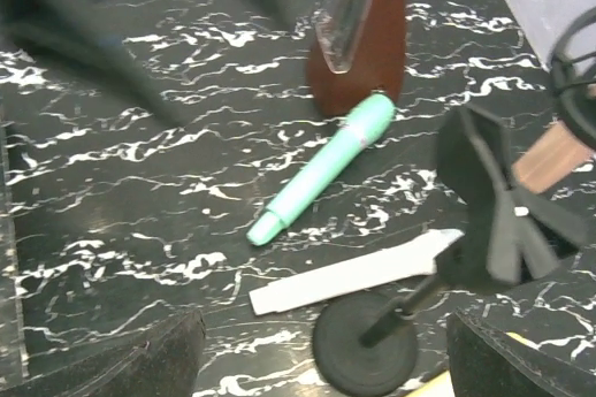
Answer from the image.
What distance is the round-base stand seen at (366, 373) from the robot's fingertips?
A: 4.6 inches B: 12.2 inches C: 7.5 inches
B
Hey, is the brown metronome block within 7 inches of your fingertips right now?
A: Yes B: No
B
